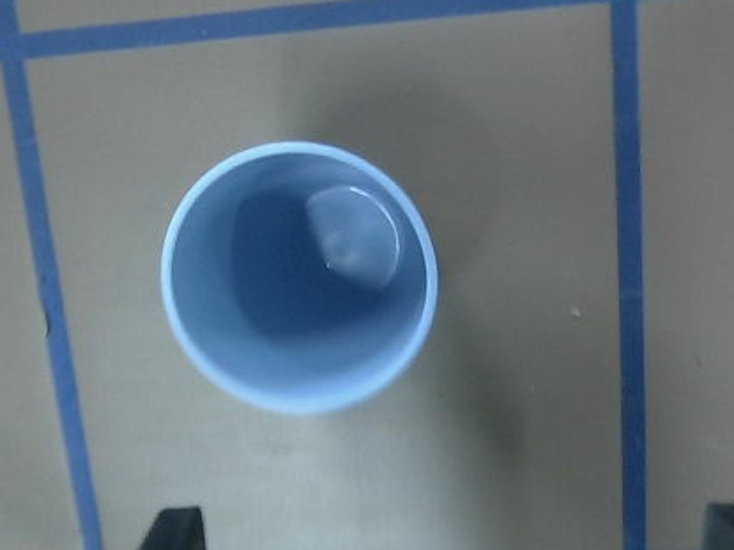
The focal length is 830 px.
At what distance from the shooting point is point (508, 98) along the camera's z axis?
322 mm

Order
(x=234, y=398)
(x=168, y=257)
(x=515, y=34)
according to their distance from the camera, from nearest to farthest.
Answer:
1. (x=168, y=257)
2. (x=515, y=34)
3. (x=234, y=398)

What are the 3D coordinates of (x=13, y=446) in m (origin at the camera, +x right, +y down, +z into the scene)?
(-0.156, 0.076, 0.367)

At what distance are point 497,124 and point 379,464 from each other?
0.489ft

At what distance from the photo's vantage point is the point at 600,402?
0.34 metres

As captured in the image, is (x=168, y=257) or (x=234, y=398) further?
(x=234, y=398)

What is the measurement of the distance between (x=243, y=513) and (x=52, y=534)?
8.9 centimetres

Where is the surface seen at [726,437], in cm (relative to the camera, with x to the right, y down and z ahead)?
(14.8, 6.7, 33.3)

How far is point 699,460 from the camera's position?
0.34 meters

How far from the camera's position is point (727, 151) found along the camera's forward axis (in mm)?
317

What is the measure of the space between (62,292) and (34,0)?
0.12 m

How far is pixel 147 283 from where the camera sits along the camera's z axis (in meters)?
0.35

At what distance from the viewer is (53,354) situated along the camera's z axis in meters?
0.36

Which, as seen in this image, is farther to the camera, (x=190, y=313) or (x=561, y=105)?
(x=561, y=105)

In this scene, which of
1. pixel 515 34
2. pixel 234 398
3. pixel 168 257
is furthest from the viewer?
pixel 234 398

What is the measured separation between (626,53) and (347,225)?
125mm

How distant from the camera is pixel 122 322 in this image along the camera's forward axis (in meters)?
0.35

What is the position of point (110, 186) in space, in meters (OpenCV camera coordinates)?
(-0.104, -0.036, 0.344)

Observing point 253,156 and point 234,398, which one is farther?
point 234,398

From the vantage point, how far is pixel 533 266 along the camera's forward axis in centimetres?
33.1

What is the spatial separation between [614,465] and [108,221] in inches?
9.19

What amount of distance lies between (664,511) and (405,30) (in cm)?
22.3

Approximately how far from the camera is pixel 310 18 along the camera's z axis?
0.33 meters
